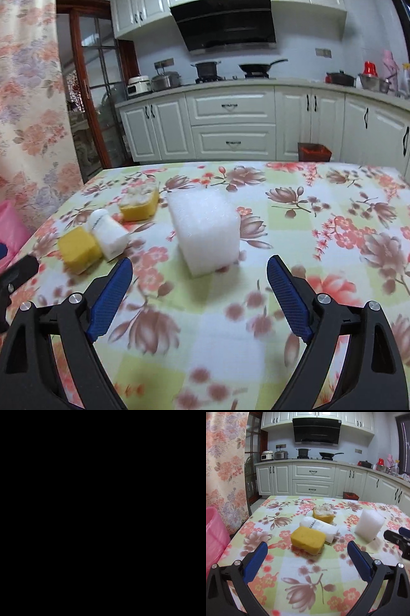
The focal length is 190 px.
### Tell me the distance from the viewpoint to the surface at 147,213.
10.6 in

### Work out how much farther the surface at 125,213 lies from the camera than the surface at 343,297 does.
5.3 in

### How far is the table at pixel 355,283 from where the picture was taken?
5.5 in

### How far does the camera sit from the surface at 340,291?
5.5 in

